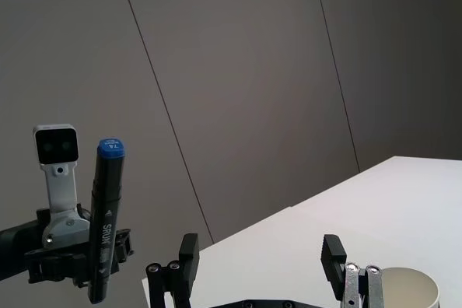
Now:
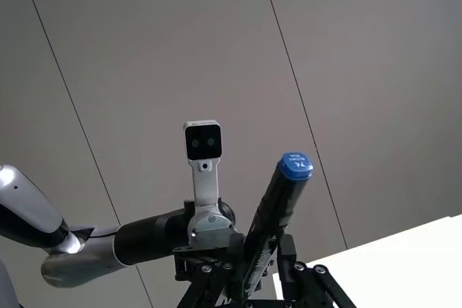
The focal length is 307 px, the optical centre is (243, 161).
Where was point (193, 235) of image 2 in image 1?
[49, 240]
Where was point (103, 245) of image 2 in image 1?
out of view
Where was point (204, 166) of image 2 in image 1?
[60, 170]
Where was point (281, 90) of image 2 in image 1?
[142, 97]
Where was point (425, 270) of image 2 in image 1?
[273, 248]
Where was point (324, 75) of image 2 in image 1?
[185, 83]
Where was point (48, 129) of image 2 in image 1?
out of view
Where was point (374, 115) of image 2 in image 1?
[231, 121]
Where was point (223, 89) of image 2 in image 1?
[78, 93]
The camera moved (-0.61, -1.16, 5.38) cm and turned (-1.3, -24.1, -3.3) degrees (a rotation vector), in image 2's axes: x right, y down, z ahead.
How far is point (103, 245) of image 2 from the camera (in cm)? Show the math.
Same point in image 1: out of view, so can't triangulate
Depth by eye ≈ 51.8 cm
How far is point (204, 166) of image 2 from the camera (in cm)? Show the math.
Same point in image 1: (60, 170)
Lens distortion: small
Corrected for the turn = (60, 170) rotated by (1.3, 24.1, 3.3) degrees = (207, 157)
Disparity in y = 157 − 166 = -9 px, too small to triangulate
Depth by eye ≈ 36.2 cm
